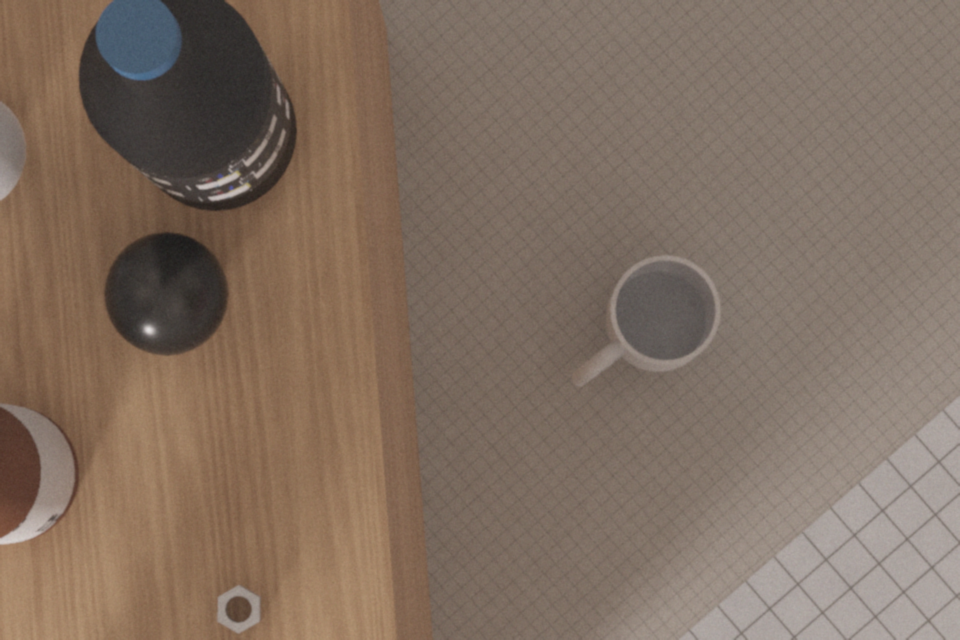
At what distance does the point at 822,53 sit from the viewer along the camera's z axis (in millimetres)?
1975

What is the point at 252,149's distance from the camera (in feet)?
4.223

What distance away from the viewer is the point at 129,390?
1420mm

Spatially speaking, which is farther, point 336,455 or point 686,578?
point 686,578

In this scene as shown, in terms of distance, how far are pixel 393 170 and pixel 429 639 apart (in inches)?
11.52

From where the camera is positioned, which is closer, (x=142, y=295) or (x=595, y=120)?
(x=142, y=295)

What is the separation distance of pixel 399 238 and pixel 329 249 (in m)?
0.489

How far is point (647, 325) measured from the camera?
1.962 metres

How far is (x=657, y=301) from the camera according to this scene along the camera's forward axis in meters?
1.963

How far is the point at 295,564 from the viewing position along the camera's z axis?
1414 millimetres

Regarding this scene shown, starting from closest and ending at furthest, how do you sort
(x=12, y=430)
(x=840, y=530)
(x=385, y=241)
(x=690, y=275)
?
(x=12, y=430) < (x=385, y=241) < (x=690, y=275) < (x=840, y=530)

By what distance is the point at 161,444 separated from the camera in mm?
1418

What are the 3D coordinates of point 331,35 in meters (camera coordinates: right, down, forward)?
(-0.070, -0.134, 1.428)

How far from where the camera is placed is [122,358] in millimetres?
1420

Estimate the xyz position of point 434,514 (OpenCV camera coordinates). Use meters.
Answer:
(-0.029, 0.125, 1.961)

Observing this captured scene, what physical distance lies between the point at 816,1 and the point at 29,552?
77.3 centimetres

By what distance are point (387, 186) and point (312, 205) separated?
343 millimetres
